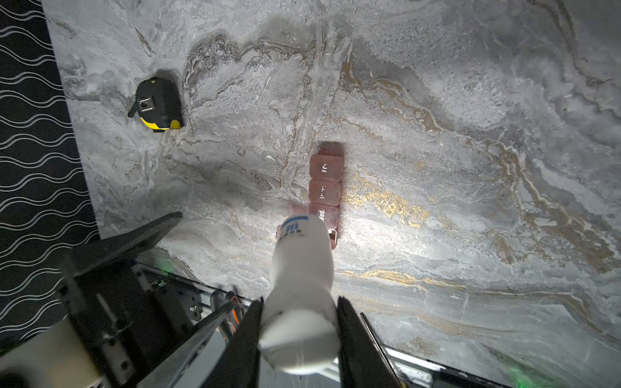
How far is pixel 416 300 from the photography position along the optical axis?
27.3 cm

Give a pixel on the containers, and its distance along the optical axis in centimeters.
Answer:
(324,188), 26.3 centimeters

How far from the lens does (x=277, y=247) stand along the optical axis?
0.118m

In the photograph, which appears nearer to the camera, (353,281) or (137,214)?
(353,281)

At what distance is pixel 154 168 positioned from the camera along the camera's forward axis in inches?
16.36

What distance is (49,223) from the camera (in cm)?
51.9

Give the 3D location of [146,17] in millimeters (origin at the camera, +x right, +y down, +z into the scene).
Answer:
(-243, -253, 343)

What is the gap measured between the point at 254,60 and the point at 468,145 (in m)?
0.268

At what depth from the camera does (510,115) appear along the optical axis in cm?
20.1

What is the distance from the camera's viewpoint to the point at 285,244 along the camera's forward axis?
11.3 cm

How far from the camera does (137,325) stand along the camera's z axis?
7.59 inches

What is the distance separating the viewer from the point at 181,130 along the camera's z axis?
1.201ft

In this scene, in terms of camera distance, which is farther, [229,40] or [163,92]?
[163,92]

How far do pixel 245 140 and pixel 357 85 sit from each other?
17.0cm

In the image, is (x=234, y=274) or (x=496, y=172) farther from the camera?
(x=234, y=274)

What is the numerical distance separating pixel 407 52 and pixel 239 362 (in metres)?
0.269

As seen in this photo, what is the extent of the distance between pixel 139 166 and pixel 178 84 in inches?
7.42

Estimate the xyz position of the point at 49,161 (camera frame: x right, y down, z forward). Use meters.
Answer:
(-0.593, -0.060, 0.512)
